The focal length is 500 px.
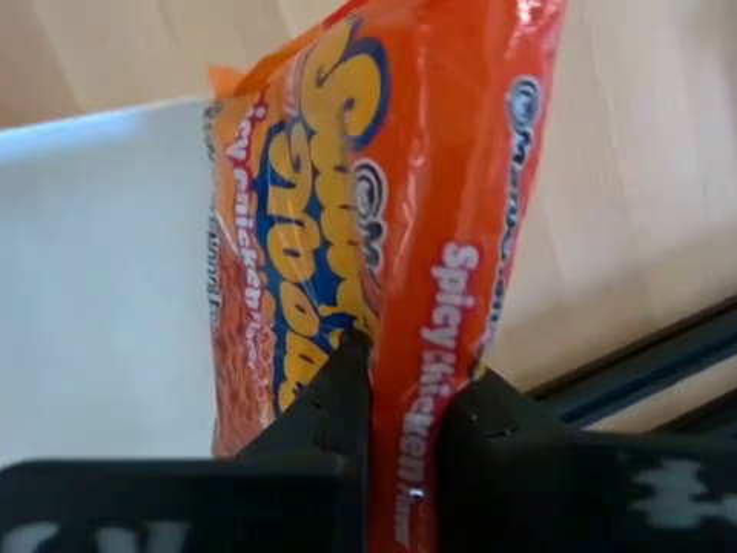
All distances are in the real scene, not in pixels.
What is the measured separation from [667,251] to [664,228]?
0.013 m

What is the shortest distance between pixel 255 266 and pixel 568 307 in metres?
0.197

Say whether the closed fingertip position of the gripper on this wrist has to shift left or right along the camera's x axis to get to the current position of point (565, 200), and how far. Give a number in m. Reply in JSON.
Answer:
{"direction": "right", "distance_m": 0.096}

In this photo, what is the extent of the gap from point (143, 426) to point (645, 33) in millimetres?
306

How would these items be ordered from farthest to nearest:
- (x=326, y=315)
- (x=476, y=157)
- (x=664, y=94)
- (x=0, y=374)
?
1. (x=664, y=94)
2. (x=0, y=374)
3. (x=326, y=315)
4. (x=476, y=157)

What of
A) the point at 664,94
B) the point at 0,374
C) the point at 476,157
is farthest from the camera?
the point at 664,94

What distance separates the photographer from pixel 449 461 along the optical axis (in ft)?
0.236

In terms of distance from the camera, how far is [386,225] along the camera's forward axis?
2.73 inches

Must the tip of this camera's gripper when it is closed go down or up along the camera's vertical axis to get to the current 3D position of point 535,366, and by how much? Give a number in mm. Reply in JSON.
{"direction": "down", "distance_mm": 29}

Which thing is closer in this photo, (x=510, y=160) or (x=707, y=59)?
(x=510, y=160)

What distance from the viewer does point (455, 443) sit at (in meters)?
0.069

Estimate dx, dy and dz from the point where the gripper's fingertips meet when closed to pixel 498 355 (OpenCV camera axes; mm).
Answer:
(63, 22, 149)

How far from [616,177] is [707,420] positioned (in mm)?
139

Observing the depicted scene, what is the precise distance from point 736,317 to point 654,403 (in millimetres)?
62

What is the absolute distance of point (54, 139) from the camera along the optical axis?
190mm

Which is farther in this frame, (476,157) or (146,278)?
(146,278)

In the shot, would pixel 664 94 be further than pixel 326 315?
Yes

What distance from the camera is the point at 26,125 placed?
18.7 centimetres

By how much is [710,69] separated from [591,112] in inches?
2.84

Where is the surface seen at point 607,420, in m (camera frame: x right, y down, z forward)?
(0.123, 0.074, 0.266)

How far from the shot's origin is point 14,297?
19.4cm

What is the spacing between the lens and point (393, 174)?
2.69 inches

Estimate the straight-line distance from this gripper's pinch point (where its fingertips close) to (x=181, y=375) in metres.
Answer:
0.139

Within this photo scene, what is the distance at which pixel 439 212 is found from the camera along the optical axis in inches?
2.60

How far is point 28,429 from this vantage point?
201 millimetres

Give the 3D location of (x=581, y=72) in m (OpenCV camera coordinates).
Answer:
(0.103, -0.099, 0.249)

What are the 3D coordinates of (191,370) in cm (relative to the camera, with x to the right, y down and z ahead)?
(-7.9, 4.2, 21.7)
